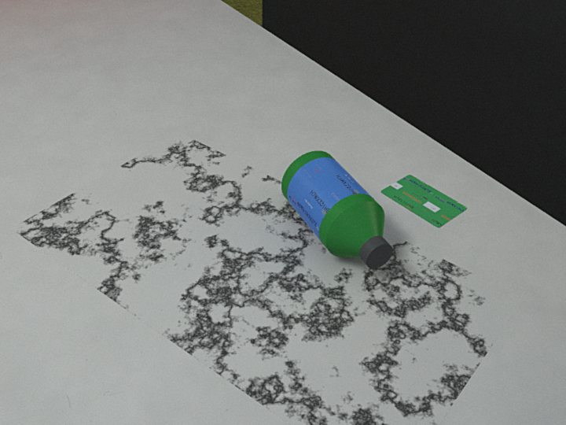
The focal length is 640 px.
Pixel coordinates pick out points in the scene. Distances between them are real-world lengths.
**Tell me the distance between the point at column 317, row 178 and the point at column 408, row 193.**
144 millimeters

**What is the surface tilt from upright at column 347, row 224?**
38 deg

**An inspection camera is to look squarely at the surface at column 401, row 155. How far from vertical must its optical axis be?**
0 deg

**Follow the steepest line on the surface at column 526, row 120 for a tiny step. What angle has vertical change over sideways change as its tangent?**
90 deg

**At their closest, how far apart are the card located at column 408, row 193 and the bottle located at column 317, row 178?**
58 millimeters

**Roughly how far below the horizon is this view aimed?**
39 deg

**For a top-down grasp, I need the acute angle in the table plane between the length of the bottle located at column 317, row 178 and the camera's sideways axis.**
63 deg

